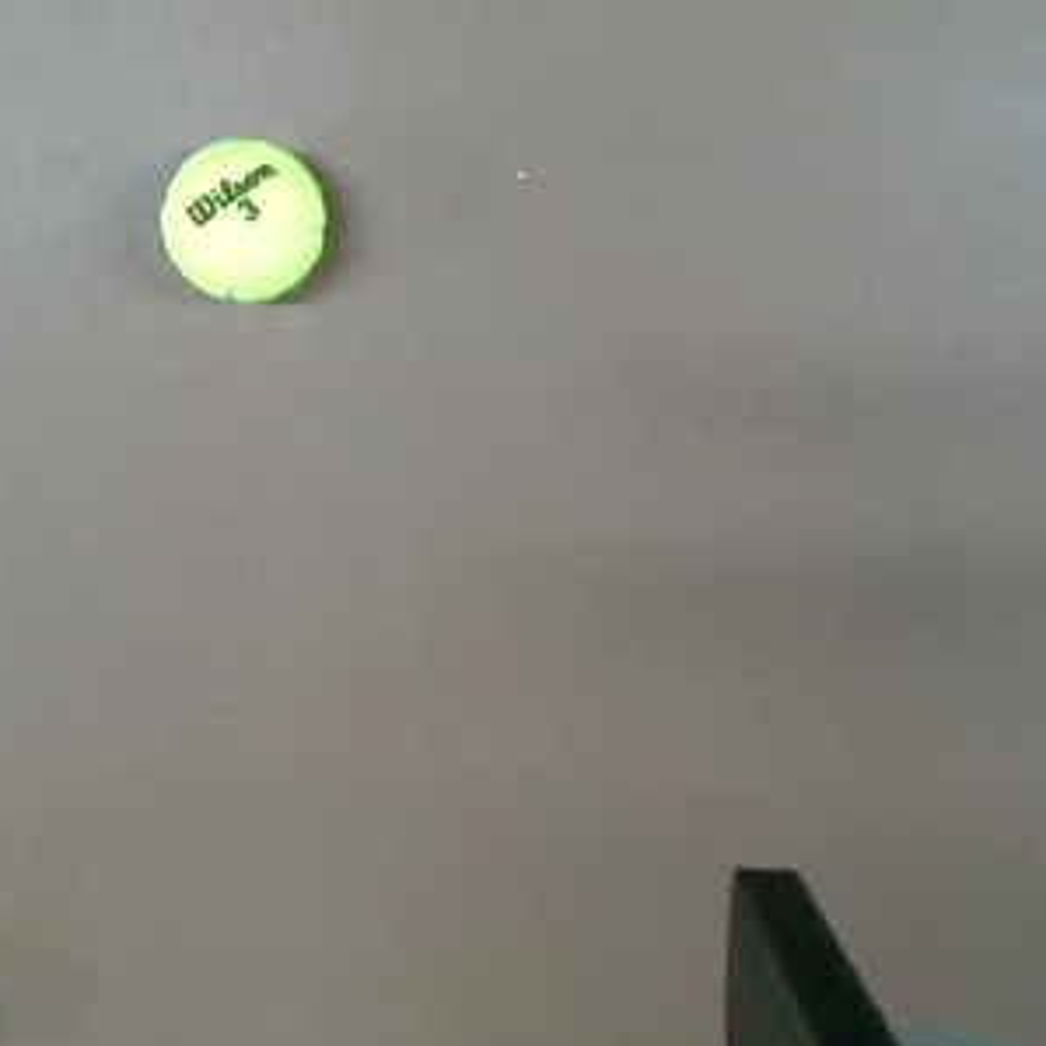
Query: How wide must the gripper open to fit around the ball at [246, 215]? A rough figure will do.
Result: Roughly 66 mm.
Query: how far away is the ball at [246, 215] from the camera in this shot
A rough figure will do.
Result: Its depth is about 550 mm.
